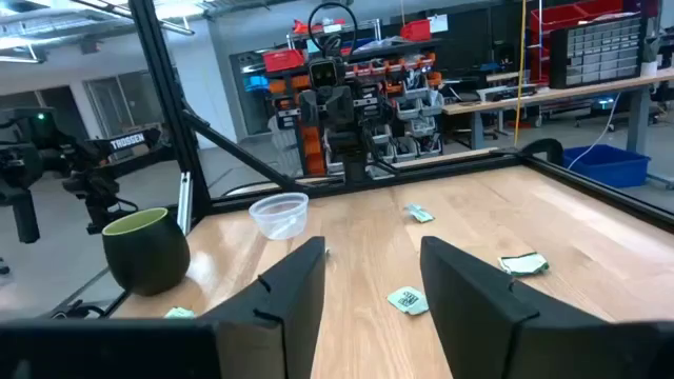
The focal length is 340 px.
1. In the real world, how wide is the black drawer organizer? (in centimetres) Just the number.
39.6
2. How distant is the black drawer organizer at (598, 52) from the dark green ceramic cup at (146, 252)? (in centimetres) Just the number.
288.9
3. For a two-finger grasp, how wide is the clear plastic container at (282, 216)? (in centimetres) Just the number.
9.2
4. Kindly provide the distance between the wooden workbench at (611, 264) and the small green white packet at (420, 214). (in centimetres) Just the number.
26.8
